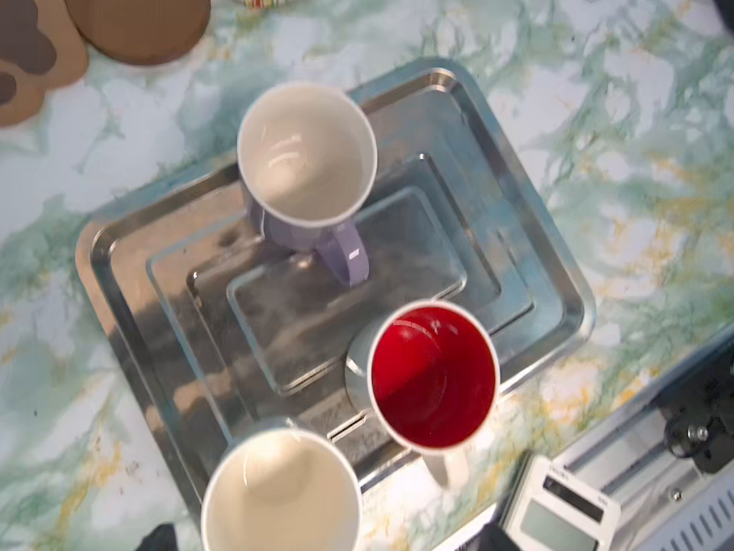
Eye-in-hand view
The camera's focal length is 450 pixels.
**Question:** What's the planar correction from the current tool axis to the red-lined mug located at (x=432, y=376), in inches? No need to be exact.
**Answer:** right 3; down 5

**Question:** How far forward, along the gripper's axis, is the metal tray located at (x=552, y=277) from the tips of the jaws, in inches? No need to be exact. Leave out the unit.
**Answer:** 11

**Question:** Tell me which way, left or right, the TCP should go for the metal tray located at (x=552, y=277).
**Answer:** right

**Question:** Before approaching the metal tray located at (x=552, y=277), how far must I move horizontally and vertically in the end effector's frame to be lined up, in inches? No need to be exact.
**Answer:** right 8; down 3

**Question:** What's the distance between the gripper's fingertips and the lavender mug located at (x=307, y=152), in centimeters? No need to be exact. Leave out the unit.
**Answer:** 28

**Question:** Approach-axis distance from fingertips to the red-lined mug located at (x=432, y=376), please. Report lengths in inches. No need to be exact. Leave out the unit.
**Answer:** 9

